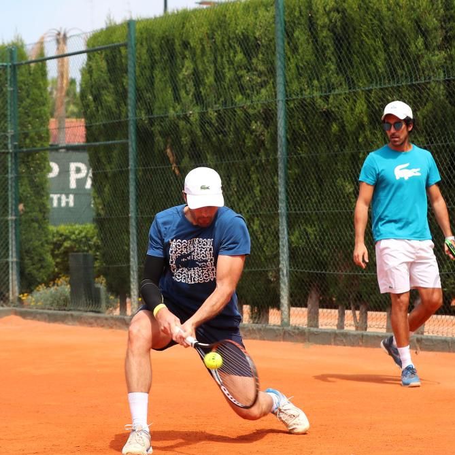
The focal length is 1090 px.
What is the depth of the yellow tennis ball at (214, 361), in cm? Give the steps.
Edges: (203, 360), (222, 360)
Physical size ≈ 10.0 cm
Size in pixels = 222 - 203 = 19 px
Depth = focal length · physical size / size in pixels = 1090 · 10.0 / 19 = 573.7 cm
